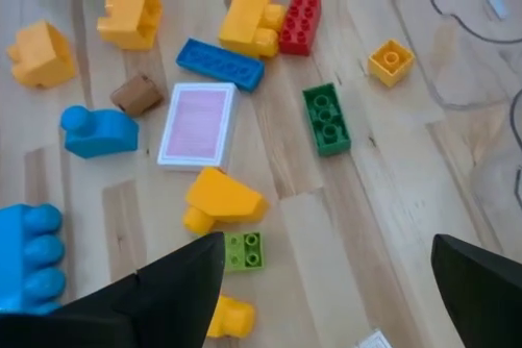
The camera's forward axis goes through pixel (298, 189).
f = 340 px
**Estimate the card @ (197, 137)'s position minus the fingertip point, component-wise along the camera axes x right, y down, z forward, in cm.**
(-11.0, -6.9, 22.4)

